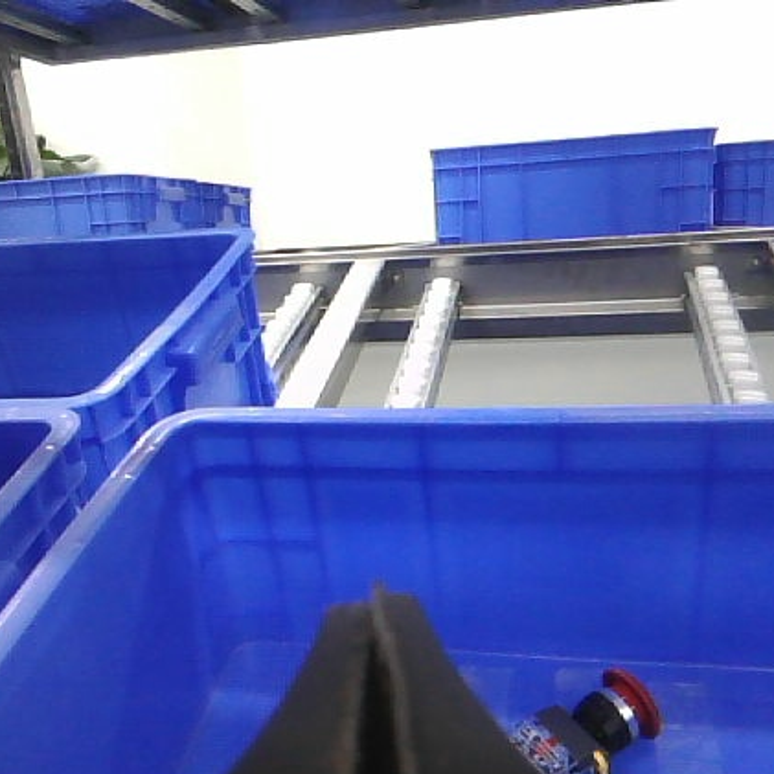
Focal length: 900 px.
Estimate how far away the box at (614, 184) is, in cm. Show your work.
Real size ≈ 42.4 cm
Edge pixels: (437, 197), (712, 178)
Size in the image = sqrt((712 - 437)^2 + (197 - 178)^2) = 276 px
Distance = focal length * real size / size in the image = 900 * 42.4 / 276 = 138.3 cm
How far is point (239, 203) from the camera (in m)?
2.033
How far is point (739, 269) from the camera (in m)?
1.064
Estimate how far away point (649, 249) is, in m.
1.078
